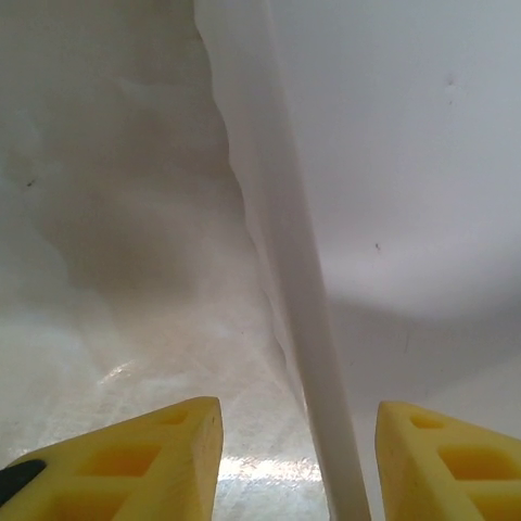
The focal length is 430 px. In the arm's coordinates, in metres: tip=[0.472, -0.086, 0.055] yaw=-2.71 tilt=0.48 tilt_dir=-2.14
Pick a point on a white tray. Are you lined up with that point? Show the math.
White tray: pixel (283, 272)
Spot straight below the gripper: (249, 355)
Error right in the picture ≈ 0.010 m
Error up in the picture ≈ 0.025 m
Picture right, in the arm's axes = (cos(yaw), sin(yaw)) = (cos(-2.71), sin(-2.71)) = (-0.908, -0.418)
Picture up, in the arm's axes = (-sin(yaw), cos(yaw)) = (0.418, -0.908)
Move = error right × picture right + error up × picture up = 0.010 × (-0.908, -0.418) + 0.025 × (0.418, -0.908) = (0.001, -0.027) m
Target = tip + move = (0.472, -0.086) + (0.001, -0.027) = (0.473, -0.113) m
Distance to move = √(0.001² + (-0.027)²) = 0.027 m
Lined up (within 0.02 m)? 0.027 ≥ 0.02, so no
